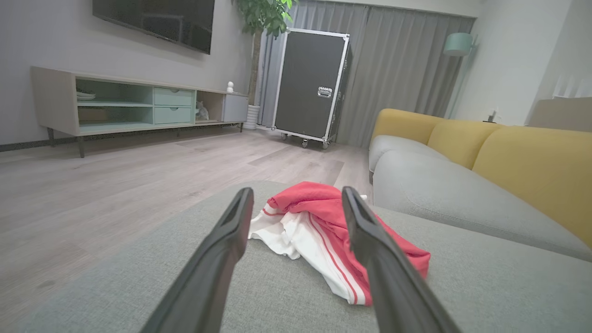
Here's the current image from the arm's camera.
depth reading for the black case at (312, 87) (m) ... 2.6
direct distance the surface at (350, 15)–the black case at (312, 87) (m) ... 1.7
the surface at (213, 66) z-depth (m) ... 2.7
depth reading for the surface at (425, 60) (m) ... 3.2
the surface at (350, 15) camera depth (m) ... 3.3
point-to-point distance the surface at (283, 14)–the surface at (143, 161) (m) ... 2.7
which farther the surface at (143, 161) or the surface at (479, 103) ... surface at (479, 103)
